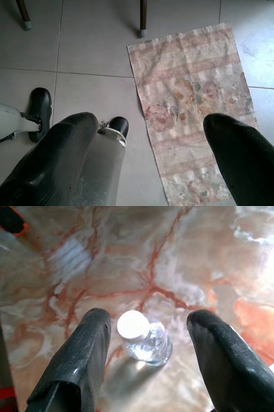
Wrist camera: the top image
Q1. Which has the larger depth value, the surface at (62, 129) or the surface at (195, 107)? Answer in a sentence.
A1. Between the surface at (195, 107) and the surface at (62, 129), the one that lies farther from the camera is the surface at (195, 107).

Q2. If I'm looking through this camera, how far away is the floral mat at (193, 107) in centimetres? Answer in a sentence.
A2. Judging by eye, the floral mat at (193, 107) is 62.9 cm from the camera.

Q3. Checking: how far is the surface at (172, 172) from my camera right now in centimetres? Answer in a sentence.
A3. Seen from the camera, the surface at (172, 172) lies at a depth of 62.5 cm.

Q4. I want to know how far the surface at (167, 163) is from the camera. Answer in centimetres. Answer in a sentence.
A4. The surface at (167, 163) is at a depth of 62.5 cm.

